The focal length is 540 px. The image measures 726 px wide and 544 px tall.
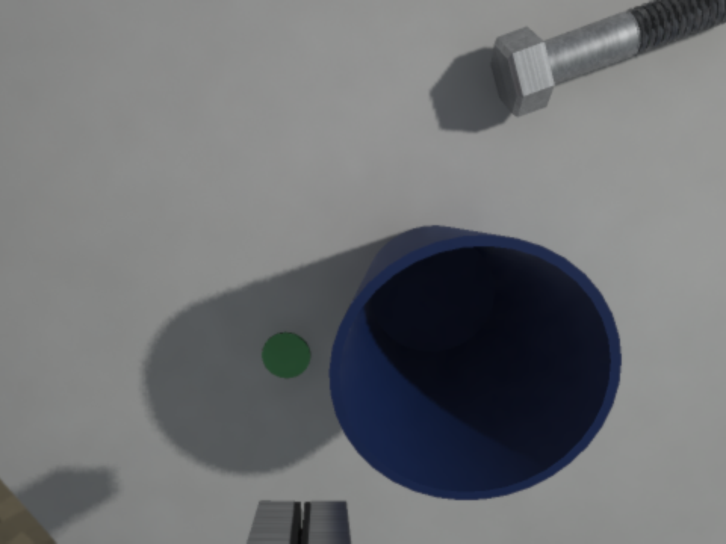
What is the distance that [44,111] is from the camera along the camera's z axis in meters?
0.20

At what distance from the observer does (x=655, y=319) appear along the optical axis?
236 millimetres

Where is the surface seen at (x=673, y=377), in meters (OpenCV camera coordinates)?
(0.136, 0.046, 0.244)

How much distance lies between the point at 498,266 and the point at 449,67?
7.8 cm

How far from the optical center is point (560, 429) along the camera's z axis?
0.550 ft

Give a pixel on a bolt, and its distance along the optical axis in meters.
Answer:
(599, 46), 0.187 meters

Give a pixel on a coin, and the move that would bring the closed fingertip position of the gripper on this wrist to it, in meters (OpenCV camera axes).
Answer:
(286, 354), offset (-0.018, -0.030, 0.092)

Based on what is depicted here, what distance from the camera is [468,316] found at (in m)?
0.23

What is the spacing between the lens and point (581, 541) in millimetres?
266

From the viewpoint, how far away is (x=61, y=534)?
0.26 m

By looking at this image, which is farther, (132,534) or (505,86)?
(132,534)

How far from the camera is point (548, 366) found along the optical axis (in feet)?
0.60

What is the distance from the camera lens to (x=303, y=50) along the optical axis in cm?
20.3

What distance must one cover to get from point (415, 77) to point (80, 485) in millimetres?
238

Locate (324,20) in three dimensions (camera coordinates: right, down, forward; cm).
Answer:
(-1.4, -9.4, 20.0)

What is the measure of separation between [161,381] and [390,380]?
10.7cm

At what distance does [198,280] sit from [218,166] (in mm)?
49

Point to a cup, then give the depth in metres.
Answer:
[472, 363], 0.218 metres
